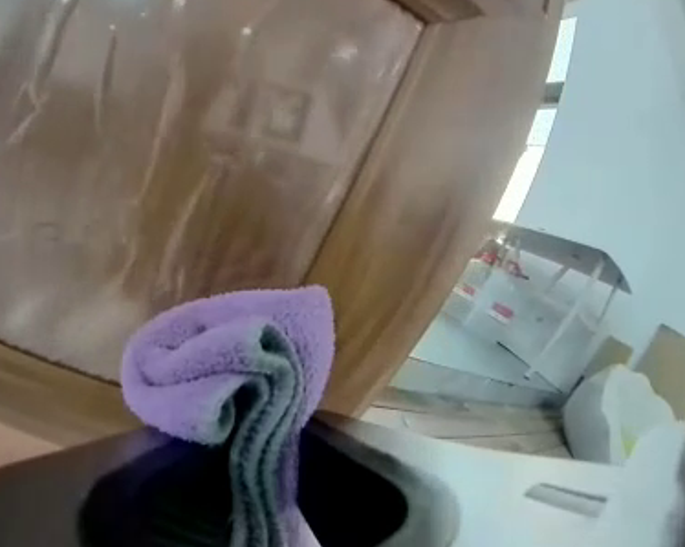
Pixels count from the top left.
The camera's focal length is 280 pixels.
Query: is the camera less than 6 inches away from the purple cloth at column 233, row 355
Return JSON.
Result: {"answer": true}
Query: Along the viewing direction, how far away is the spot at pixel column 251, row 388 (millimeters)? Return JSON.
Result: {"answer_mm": 77}
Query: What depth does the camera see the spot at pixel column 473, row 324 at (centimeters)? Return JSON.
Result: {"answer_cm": 183.9}
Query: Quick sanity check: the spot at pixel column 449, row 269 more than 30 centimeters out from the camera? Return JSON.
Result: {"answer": false}
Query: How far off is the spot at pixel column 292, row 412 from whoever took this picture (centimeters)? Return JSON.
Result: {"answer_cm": 8.2}
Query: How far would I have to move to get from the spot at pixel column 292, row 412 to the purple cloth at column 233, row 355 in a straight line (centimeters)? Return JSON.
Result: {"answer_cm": 2.8}
